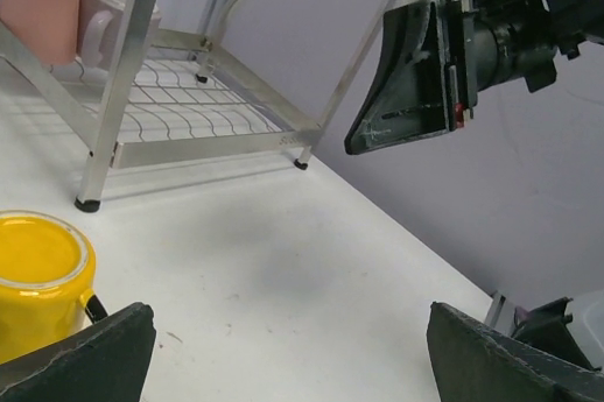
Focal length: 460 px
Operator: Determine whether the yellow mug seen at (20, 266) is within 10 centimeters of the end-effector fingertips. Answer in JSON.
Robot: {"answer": false}
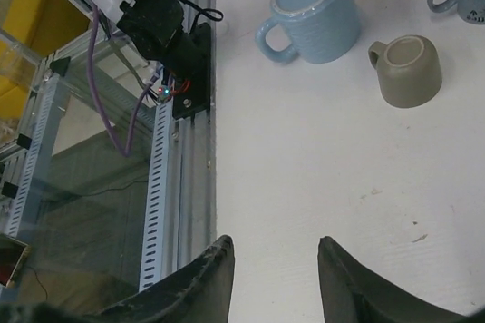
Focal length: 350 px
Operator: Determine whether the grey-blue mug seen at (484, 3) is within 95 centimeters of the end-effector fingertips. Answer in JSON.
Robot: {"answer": true}
